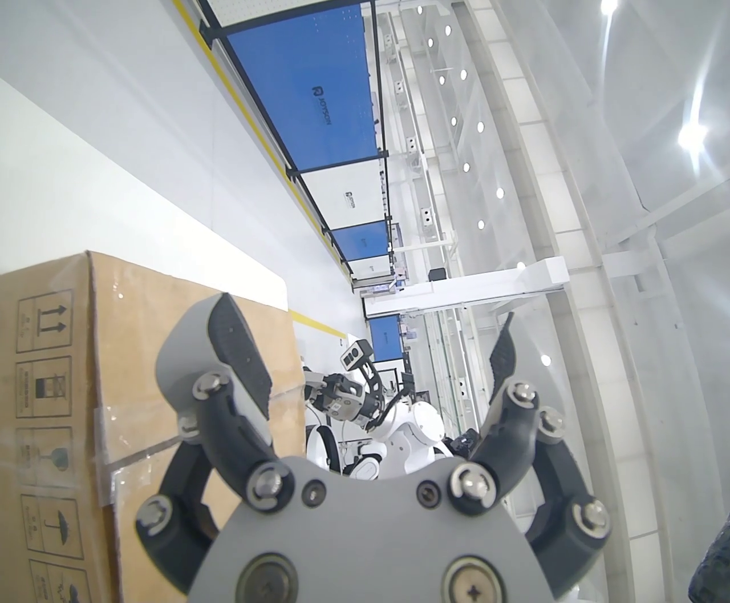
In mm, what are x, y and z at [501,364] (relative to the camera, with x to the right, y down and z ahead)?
(50, 24, 106)

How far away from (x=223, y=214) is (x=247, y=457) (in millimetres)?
1945

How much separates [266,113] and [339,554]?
2914 mm

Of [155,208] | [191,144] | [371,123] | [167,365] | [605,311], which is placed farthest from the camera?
[605,311]

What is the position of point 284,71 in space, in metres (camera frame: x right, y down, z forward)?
(-0.664, -1.741, 1.969)

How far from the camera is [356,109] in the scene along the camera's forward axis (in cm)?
238.8

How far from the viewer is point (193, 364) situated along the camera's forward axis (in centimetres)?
7.8

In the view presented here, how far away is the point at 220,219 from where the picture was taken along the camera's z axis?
5.418ft

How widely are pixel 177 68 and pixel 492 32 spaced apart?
643.9cm

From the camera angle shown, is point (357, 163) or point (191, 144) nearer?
point (191, 144)

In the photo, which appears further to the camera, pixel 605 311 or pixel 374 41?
pixel 605 311

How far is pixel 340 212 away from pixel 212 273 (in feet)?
11.878

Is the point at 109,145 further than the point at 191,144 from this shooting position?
No

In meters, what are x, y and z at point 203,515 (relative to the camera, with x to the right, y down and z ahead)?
(-0.047, 0.059, 0.071)

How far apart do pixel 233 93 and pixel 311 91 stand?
0.606 meters

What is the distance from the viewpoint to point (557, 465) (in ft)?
0.233

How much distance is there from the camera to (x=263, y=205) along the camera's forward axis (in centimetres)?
229.9

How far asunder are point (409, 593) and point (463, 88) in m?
7.894

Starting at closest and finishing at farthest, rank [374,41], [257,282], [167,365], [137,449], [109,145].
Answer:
[167,365]
[137,449]
[257,282]
[109,145]
[374,41]

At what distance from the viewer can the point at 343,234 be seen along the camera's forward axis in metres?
4.553

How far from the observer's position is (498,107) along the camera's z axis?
5.267 meters

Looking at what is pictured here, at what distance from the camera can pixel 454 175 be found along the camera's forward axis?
660.6 centimetres

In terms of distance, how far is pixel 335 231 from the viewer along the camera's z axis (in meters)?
4.394
